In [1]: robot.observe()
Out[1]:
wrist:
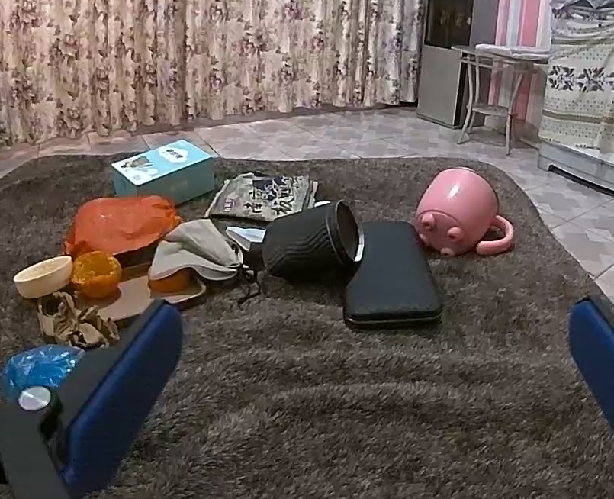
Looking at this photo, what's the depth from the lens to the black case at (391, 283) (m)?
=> 0.39 meters
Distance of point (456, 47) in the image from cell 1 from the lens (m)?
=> 2.58 meters
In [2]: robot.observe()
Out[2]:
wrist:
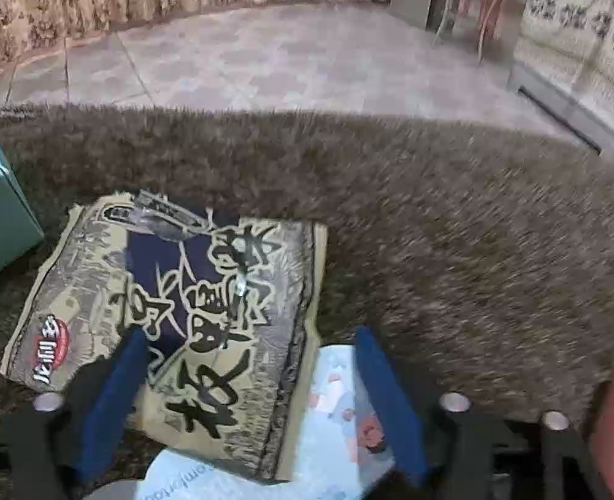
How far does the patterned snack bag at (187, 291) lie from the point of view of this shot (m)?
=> 0.12 meters
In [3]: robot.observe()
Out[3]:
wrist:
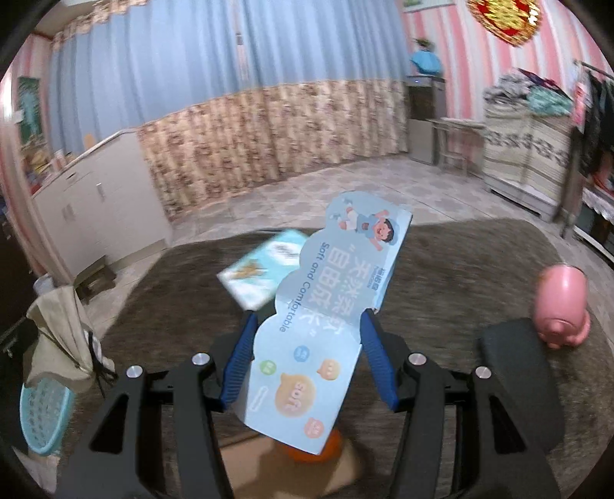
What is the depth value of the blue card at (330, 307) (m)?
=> 0.12 meters
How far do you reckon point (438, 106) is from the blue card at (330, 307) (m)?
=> 2.72 meters
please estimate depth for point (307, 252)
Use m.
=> 0.12 meters
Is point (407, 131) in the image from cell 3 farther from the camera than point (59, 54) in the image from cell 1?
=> yes
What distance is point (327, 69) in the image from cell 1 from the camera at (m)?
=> 2.81 meters
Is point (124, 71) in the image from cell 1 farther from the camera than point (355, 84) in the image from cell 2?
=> yes
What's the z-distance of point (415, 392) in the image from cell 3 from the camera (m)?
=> 0.06 meters
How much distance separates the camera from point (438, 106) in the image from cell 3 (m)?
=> 1.87 meters
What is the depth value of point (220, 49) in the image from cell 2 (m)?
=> 1.50 meters
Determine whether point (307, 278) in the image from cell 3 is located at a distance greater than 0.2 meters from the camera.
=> no
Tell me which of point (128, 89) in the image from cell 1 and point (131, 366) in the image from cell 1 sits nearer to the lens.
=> point (131, 366) in the image from cell 1
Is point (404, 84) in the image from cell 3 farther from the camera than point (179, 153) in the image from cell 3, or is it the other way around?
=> point (404, 84) in the image from cell 3
